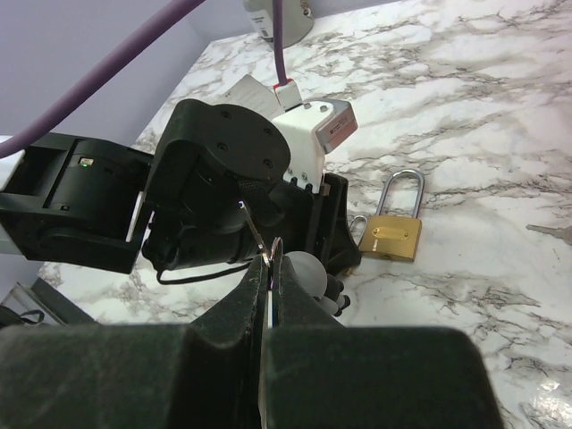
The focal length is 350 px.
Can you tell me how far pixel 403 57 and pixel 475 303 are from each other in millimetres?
391

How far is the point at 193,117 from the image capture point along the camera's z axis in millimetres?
182

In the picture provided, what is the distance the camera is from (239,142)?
0.189m

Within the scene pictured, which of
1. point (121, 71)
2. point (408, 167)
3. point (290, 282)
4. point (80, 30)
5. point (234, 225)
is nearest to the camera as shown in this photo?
point (290, 282)

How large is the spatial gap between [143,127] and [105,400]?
94.3cm

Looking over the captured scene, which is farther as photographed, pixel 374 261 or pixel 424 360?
pixel 374 261

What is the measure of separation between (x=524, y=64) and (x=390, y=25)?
25.2 cm

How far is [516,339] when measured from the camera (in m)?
0.279

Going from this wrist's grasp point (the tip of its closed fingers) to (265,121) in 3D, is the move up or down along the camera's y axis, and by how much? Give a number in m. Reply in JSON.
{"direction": "up", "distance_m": 0.077}

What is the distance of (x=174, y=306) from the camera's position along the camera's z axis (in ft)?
1.559

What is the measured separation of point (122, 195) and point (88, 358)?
20.6 centimetres

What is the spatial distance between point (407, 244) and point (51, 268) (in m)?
0.685

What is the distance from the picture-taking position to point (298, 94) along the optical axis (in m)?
0.283

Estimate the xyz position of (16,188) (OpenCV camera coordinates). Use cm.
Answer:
(-15.4, -1.6, 19.6)

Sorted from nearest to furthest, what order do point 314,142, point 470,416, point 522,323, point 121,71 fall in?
point 470,416 < point 314,142 < point 522,323 < point 121,71

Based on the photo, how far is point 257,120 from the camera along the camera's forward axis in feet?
0.682

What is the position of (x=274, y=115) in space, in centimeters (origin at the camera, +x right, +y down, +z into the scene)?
(-2.1, -15.7, 54.8)

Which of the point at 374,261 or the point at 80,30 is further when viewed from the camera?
the point at 80,30

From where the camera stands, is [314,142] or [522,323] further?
[522,323]

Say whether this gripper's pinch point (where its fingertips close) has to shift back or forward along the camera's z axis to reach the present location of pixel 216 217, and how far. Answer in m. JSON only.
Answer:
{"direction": "forward", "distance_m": 0.058}

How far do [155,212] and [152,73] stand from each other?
789 mm

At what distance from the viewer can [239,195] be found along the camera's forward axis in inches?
7.55

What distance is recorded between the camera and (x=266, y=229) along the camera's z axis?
0.846 ft

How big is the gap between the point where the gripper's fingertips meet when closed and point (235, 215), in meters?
0.066

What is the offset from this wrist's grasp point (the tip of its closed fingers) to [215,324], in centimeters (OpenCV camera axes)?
(-1.0, 0.4, -7.2)

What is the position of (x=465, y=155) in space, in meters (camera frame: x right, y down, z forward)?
(0.198, -0.068, 0.391)

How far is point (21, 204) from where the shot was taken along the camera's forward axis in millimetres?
188
